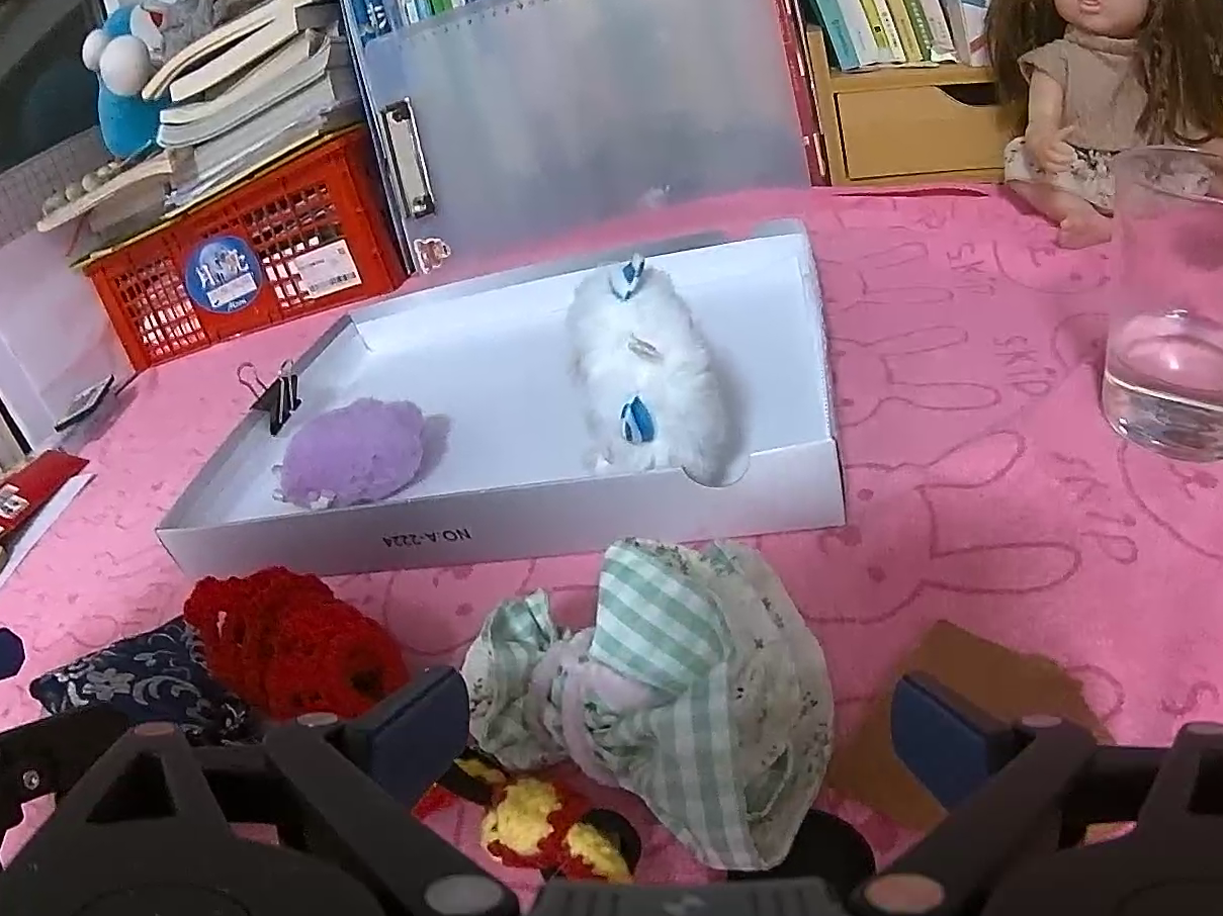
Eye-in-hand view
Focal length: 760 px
Operator: In a depth image where larger numbers mean farther from the camera, which would have the smaller value, the doll or the yellow-red knit strip?
Robot: The yellow-red knit strip.
Operator: Copying the photo's arrangement of the yellow-red knit strip and the blue brocade pouch onto a shelf, which side would the blue brocade pouch occupy, left or right?
Robot: Left.
Operator: Dragging the mouse pointer from the purple heart plush to the yellow-red knit strip in this image, which way would it move, right or left?
Robot: Right.
Operator: If only the right half of the picture were blacked out, would the blue brocade pouch be mostly blacked out too?
Robot: No.
Operator: If the only one of the white fluffy toy and the doll left unmoved is the one nearest the lens, is the white fluffy toy left unmoved?
Robot: Yes.
Operator: In standard image pixel coordinates, would the check x(the purple heart plush) < x(the white fluffy toy) pass?
Robot: Yes.
